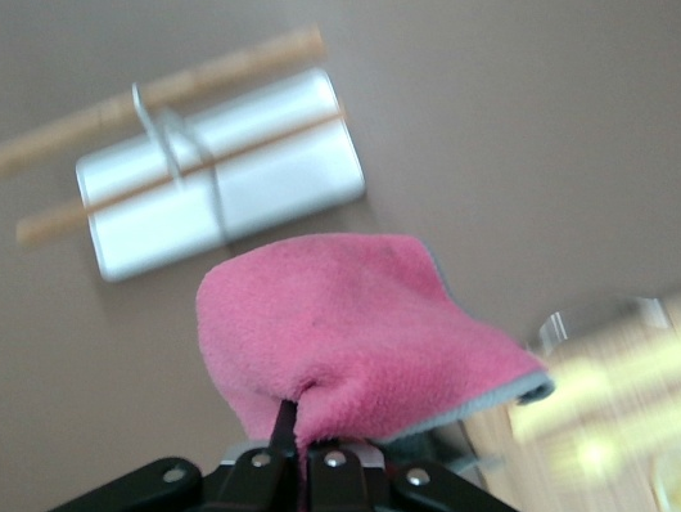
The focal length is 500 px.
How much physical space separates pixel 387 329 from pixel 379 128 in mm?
310

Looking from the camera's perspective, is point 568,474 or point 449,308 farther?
point 568,474

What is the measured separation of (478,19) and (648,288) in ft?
0.866

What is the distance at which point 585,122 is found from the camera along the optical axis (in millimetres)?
410

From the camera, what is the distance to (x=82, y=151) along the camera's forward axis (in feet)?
1.480

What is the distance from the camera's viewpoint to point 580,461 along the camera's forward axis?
37.4 cm

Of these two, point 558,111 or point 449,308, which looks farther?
point 558,111

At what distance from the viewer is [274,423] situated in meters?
0.144

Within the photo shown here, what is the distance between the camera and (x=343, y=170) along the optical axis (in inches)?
16.55

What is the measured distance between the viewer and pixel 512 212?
16.11 inches

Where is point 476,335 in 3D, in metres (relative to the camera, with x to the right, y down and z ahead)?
(0.040, 0.023, 0.148)

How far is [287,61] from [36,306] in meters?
0.320

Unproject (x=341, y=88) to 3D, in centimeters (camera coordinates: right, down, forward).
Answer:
(0.1, -14.6, 43.2)

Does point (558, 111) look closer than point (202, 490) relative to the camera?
No

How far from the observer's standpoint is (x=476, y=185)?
41.4cm

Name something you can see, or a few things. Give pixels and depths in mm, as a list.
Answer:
- tray (229, 189): 429 mm
- cutting board (646, 461): 370 mm
- cloth (357, 331): 143 mm

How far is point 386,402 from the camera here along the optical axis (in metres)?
0.131

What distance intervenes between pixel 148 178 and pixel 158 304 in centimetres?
13.9
